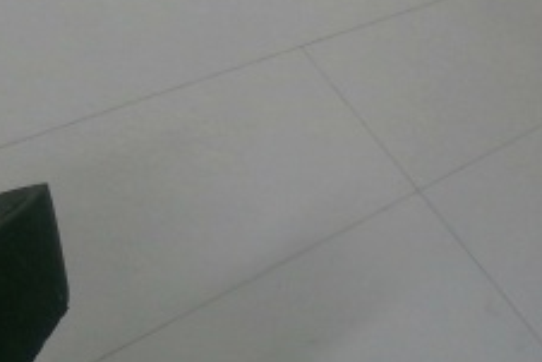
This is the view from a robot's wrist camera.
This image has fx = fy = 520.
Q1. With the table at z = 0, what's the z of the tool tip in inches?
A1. 3.2

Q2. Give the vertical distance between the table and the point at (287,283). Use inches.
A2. 0.0

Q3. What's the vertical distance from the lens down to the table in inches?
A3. 6.8

